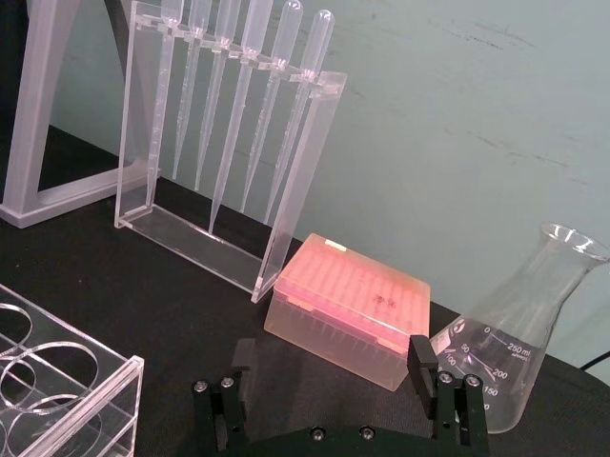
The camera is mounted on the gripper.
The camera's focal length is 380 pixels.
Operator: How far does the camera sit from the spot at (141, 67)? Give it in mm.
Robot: 281
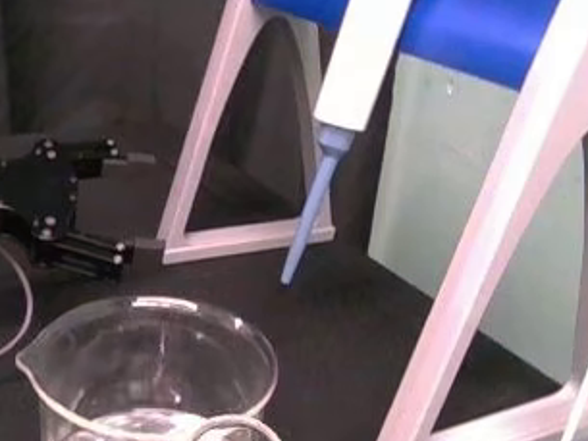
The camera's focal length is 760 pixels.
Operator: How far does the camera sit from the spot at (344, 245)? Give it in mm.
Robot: 682
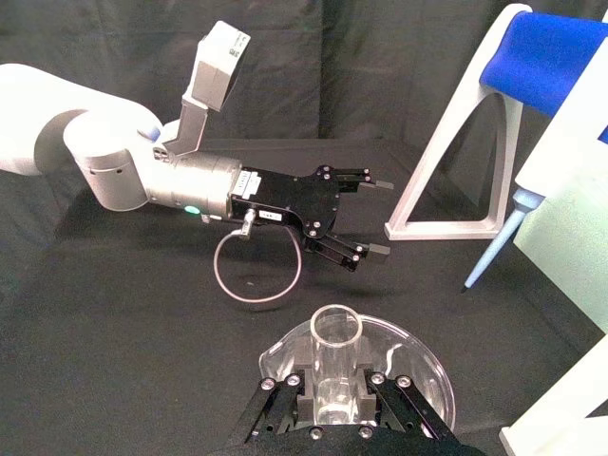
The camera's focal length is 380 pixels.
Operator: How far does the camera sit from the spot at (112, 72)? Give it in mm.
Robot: 671
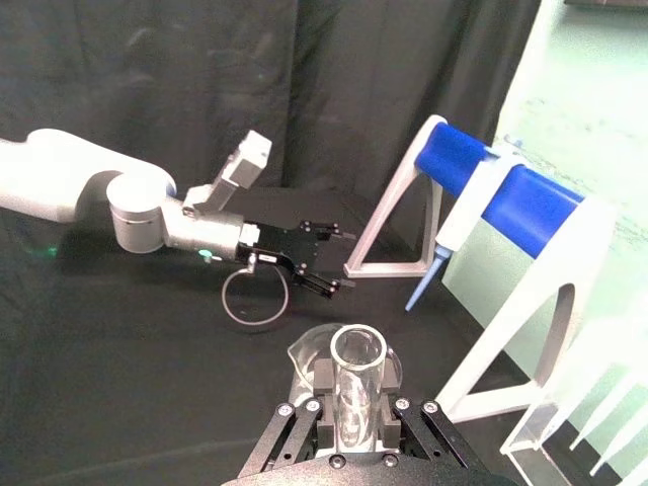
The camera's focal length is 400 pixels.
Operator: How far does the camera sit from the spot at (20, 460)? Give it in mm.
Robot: 337
